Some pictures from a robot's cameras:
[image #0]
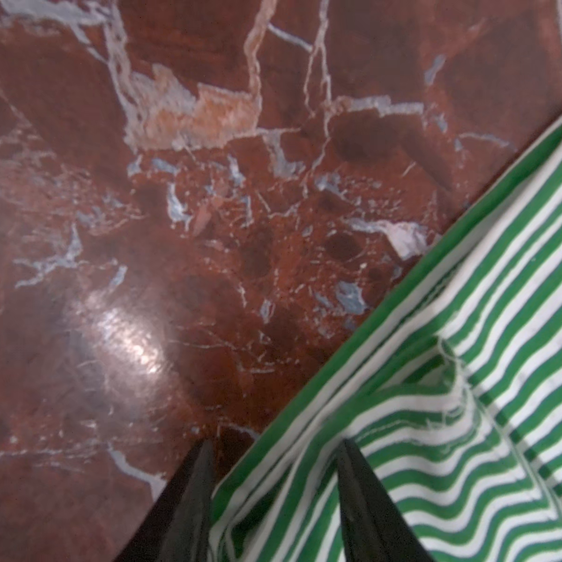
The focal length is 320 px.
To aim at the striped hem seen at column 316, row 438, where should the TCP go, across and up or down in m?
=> Shift 0.012 m right and 0.005 m up.
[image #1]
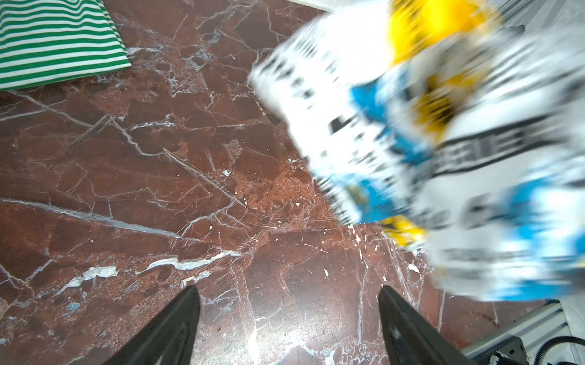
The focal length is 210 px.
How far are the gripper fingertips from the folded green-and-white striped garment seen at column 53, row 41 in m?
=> The fingertips are 0.396 m from the folded green-and-white striped garment seen at column 53, row 41.
